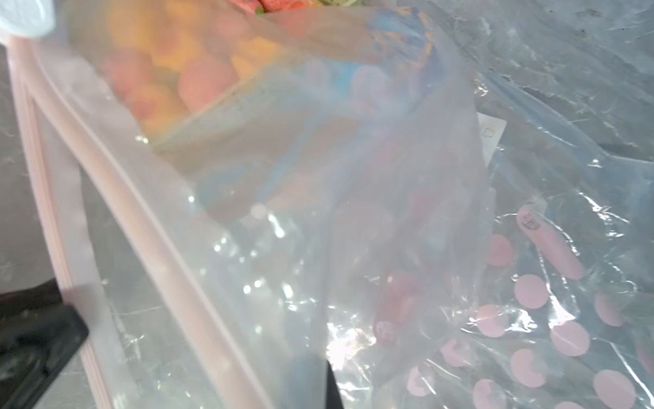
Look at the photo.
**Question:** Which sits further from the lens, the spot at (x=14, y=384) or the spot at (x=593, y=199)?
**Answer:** Of the spot at (x=593, y=199) and the spot at (x=14, y=384), the one with the larger depth is the spot at (x=593, y=199).

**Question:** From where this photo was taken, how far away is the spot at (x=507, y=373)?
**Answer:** The range from the camera to the spot at (x=507, y=373) is 0.347 meters.

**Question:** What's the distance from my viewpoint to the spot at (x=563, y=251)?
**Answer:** Judging by eye, the spot at (x=563, y=251) is 0.375 meters from the camera.

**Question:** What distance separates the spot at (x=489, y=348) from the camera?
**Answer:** Seen from the camera, the spot at (x=489, y=348) lies at a depth of 0.352 meters.

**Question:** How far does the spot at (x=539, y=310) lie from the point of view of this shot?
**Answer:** Measured from the camera, the spot at (x=539, y=310) is 0.360 meters away.

